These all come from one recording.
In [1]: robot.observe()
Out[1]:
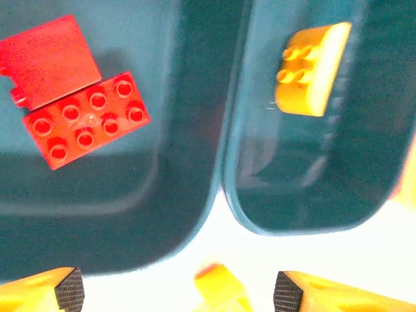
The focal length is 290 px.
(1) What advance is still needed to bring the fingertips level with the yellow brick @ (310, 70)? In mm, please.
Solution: Approx. 143 mm.
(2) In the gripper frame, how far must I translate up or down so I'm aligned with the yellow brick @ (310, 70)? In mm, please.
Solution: Up by 52 mm.
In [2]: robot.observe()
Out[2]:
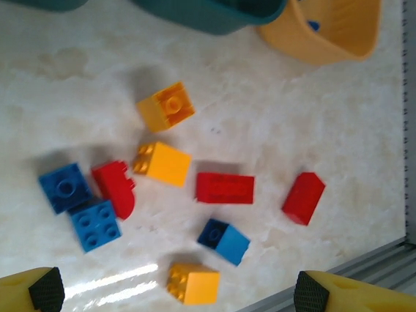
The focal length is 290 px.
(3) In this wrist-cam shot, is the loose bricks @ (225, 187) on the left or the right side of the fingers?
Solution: Right.
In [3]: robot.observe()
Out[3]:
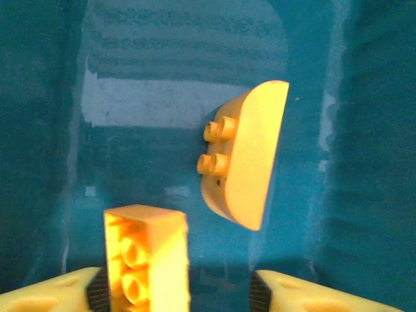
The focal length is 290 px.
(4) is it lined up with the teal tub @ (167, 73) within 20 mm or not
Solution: No.
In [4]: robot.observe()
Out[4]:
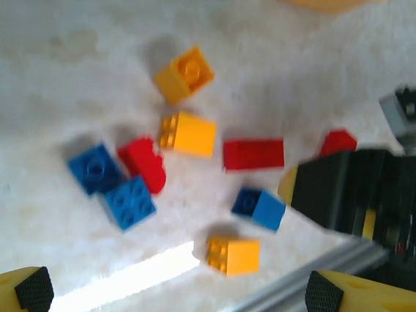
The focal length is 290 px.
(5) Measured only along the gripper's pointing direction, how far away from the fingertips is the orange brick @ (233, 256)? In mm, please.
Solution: Approx. 141 mm.
